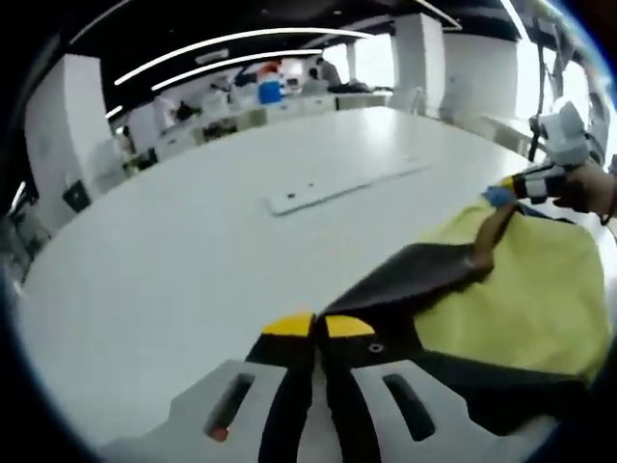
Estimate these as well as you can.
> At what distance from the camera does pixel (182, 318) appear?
approximately 13.0 cm
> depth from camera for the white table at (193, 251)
approximately 19.2 cm
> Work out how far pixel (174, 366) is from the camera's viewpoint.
approximately 9.6 cm
